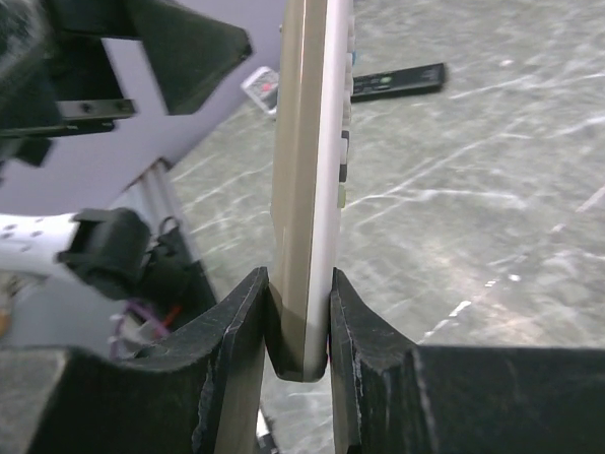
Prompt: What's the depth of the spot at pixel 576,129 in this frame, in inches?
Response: 14.2in

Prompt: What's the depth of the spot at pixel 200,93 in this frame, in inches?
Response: 8.6in

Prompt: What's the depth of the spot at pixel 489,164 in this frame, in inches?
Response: 15.3in

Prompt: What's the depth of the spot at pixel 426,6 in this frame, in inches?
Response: 22.0in

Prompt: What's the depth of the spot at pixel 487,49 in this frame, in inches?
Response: 18.2in

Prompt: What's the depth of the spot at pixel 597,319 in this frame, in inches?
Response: 11.1in

